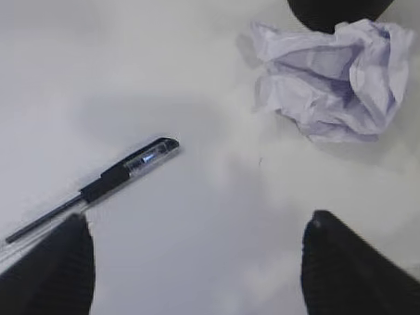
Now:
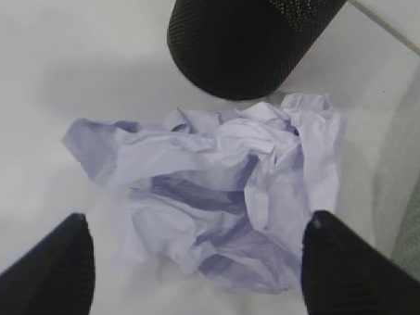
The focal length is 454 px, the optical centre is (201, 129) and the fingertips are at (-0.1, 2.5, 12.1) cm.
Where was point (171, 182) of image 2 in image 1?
[298, 68]
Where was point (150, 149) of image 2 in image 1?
[289, 43]
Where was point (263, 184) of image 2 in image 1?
[363, 65]
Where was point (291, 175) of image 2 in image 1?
[378, 67]
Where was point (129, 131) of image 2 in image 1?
[275, 32]
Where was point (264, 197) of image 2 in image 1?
[362, 73]
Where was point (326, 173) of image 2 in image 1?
[402, 66]
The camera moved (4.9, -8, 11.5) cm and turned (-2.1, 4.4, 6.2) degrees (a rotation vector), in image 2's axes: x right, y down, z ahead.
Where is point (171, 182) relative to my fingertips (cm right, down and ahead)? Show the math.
Match in image 1: (298, 68)
Lens distortion: small
Corrected for the turn = (298, 68) rotated by (2.1, -4.4, -6.2) degrees = (255, 44)
Parallax in y = 44 - 182 = -138 px
Pixels from centre = 44 - 129 = -85 px
Depth = (focal length * move down - pixels from centre * move ahead) / parallax = (454 * (-8) - (-85) * 11.5) / (-138) = (-3632 - (-977.5)) / (-138) = -2654.5 / (-138) = 19.2 cm
Right of the camera = (x - centre x) * depth / focal length = (171 - 201) * 19.2 / 454 = -1.3 cm
Down from the camera = (y - centre y) * depth / focal length = (182 - 129) * 19.2 / 454 = 2.2 cm
Offset = (right, down, depth) - fingertips = (-1.3, 2.2, 19.2) - (-0.1, 2.5, 12.1) = (-1.2, -0.3, 7.1) cm
Between the fingers? no
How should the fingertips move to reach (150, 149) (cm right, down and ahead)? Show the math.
Match in image 1: (289, 43)
Lens distortion: small
Corrected for the turn = (289, 43) rotated by (2.1, -4.4, -6.2) degrees = (243, 20)
Parallax in y = 20 - 149 = -129 px
Pixels from centre = 20 - 129 = -109 px
Depth = (focal length * move down - pixels from centre * move ahead) / parallax = (454 * (-8) - (-109) * 11.5) / (-129) = (-3632 - (-1253.5)) / (-129) = -2378.5 / (-129) = 18.4 cm
Right of the camera = (x - centre x) * depth / focal length = (150 - 201) * 18.4 / 454 = -2.1 cm
Down from the camera = (y - centre y) * depth / focal length = (149 - 129) * 18.4 / 454 = 0.8 cm
Offset = (right, down, depth) - fingertips = (-2.1, 0.8, 18.4) - (-0.1, 2.5, 12.1) = (-2.0, -1.7, 6.3) cm
Between the fingers? no
